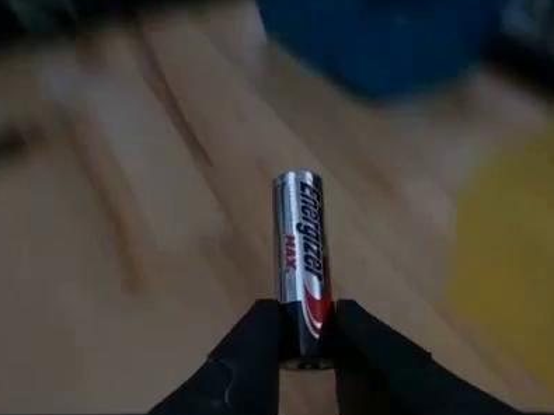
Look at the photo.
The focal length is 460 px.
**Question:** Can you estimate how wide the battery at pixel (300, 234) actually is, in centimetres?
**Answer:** about 1.2 cm

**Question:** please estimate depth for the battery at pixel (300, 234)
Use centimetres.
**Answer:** about 10.8 cm

